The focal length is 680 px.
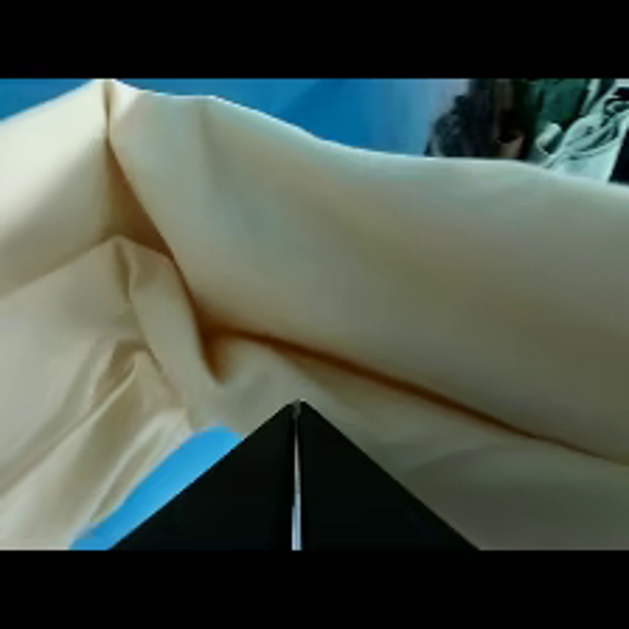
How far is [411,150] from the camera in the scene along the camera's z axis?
0.435m
